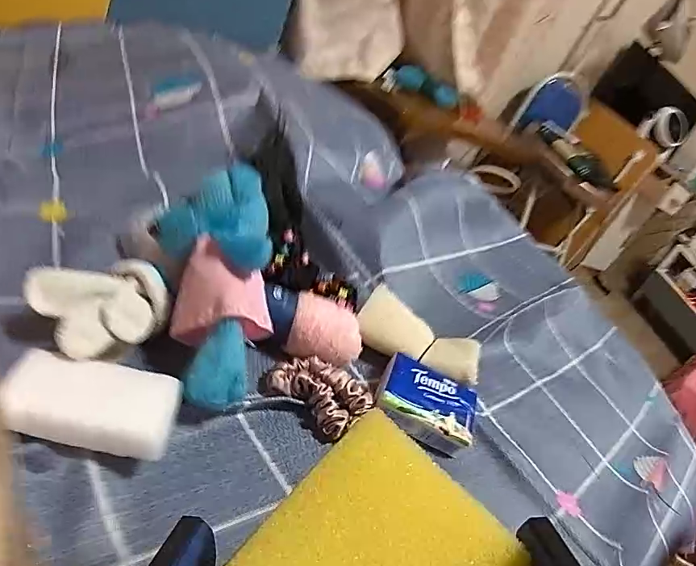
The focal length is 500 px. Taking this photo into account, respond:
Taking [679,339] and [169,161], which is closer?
[169,161]

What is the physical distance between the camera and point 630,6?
1.68 meters

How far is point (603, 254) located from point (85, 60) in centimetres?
231.2

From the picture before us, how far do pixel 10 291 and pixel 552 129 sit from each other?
1872mm

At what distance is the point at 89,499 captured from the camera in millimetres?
211

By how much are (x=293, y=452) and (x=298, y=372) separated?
0.194 ft

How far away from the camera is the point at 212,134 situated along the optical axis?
0.57 meters

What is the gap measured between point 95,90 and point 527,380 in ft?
2.09

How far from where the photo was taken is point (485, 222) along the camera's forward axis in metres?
0.68

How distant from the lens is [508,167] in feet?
4.17

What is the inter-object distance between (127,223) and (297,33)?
78.5 centimetres

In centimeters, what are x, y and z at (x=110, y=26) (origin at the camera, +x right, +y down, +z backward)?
(-40.7, -47.1, -71.7)

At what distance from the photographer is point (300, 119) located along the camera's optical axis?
59.6 cm

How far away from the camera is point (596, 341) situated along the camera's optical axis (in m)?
0.61

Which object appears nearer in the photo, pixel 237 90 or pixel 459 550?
pixel 459 550

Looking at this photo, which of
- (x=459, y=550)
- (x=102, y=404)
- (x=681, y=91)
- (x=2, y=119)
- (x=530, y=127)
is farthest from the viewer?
(x=681, y=91)

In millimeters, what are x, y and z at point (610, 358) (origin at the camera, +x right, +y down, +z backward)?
(357, 90, -601)

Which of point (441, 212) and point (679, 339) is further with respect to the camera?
point (679, 339)

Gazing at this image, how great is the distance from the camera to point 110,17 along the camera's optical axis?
754 millimetres

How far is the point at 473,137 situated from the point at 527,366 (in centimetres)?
77.4

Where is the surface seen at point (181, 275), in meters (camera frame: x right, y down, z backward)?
(-0.104, -0.007, -0.300)

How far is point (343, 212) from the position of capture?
521 millimetres

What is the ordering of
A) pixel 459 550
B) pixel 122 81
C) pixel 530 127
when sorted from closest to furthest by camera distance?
pixel 459 550 → pixel 122 81 → pixel 530 127
